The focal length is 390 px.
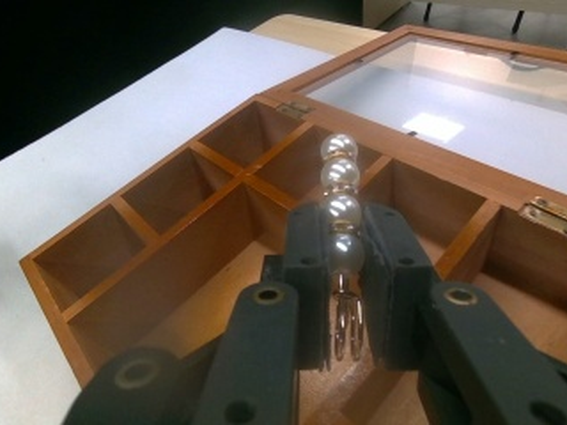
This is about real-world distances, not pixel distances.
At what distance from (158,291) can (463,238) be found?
16.7 centimetres

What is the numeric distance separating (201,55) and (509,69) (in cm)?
35.2

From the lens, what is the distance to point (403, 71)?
1.135ft

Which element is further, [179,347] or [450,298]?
[179,347]

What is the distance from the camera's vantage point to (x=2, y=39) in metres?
0.66

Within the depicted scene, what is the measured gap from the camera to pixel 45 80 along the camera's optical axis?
72.6 centimetres

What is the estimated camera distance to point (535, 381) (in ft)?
0.15

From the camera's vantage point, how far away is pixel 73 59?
74.0 centimetres

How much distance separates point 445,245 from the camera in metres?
0.21

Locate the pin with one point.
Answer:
(341, 206)

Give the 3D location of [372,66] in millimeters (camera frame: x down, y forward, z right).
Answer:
(-130, 337, 80)

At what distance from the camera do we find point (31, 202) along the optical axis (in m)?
0.36

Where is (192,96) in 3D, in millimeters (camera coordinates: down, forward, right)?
(-126, 423, -98)

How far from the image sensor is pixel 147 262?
0.21 metres

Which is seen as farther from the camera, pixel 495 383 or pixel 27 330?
pixel 27 330

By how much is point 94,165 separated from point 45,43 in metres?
0.48

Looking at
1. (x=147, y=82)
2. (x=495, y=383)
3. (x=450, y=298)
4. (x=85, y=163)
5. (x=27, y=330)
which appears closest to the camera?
(x=495, y=383)

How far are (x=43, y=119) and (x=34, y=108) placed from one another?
0.075 feet
